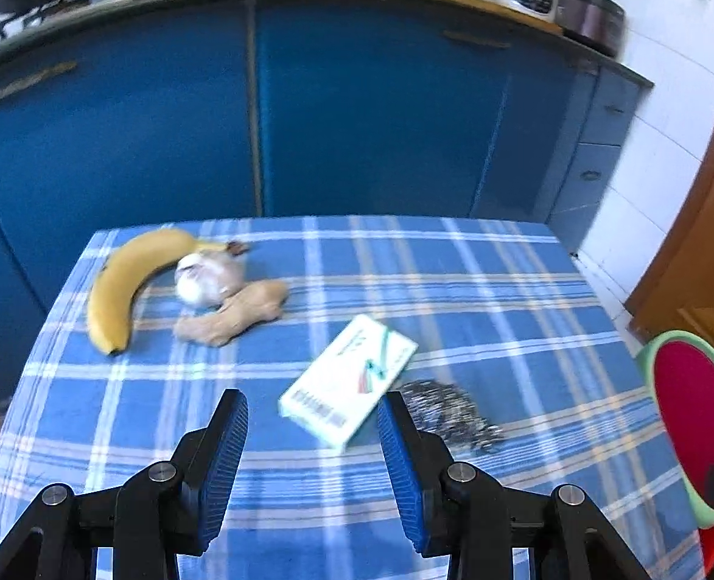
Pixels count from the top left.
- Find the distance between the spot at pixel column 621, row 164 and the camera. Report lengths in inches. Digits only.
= 41.4
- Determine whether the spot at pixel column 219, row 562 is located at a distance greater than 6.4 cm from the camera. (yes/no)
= yes
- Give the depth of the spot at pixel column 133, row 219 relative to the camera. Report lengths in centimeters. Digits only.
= 43.9
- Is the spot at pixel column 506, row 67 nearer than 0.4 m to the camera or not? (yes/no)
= no
